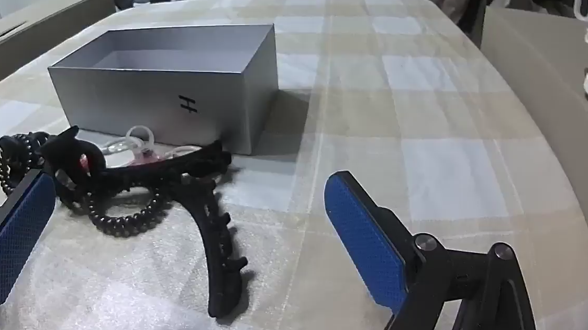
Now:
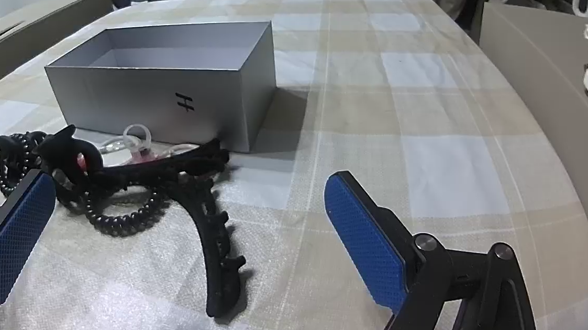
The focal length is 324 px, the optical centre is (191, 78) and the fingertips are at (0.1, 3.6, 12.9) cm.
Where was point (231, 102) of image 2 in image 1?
[234, 105]
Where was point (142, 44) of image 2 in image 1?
[144, 46]
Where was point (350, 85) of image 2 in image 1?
[351, 88]
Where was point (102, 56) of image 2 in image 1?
[105, 57]
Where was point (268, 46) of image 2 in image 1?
[271, 49]
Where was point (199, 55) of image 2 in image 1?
[202, 57]
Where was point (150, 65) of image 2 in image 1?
[153, 66]
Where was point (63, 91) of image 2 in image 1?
[66, 91]
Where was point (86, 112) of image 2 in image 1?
[89, 113]
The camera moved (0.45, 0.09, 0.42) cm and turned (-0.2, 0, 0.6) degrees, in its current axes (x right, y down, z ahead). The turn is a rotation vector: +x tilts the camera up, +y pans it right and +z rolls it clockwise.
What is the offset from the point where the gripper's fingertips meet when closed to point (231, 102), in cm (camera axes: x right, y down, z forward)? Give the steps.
Same point in image 1: (234, 105)
Lens distortion: small
With the camera's turn undone = (234, 105) rotated by (0.2, 0, -0.6) degrees = (234, 103)
Disparity in x = 234 − 231 = 3 px, too small to triangulate
Depth by eye ≈ 21.3 cm
Right of the camera = (x − centre x) × depth ÷ focal length = (231 − 191) × 21.3 ÷ 324 = 2.6 cm
Down from the camera = (y − centre y) × depth ÷ focal length = (102 − 78) × 21.3 ÷ 324 = 1.6 cm
From the fingertips = (right, down, depth) − fingertips = (2.6, 1.6, 21.3) − (0.1, 3.6, 12.9) = (2.5, -2.0, 8.4) cm
Between the fingers? no
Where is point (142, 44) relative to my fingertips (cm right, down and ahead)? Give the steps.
Same point in image 1: (144, 46)
Lens distortion: small
With the camera's turn undone = (144, 46) rotated by (0.2, 0, -0.6) degrees = (144, 45)
Disparity in x = 144 − 142 = 2 px, too small to triangulate
Depth by eye ≈ 33.6 cm
Right of the camera = (x − centre x) × depth ÷ focal length = (142 − 191) × 33.6 ÷ 324 = -5.1 cm
Down from the camera = (y − centre y) × depth ÷ focal length = (44 − 78) × 33.6 ÷ 324 = -3.5 cm
From the fingertips = (right, down, depth) − fingertips = (-5.1, -3.5, 33.6) − (0.1, 3.6, 12.9) = (-5.2, -7.1, 20.7) cm
Between the fingers? no
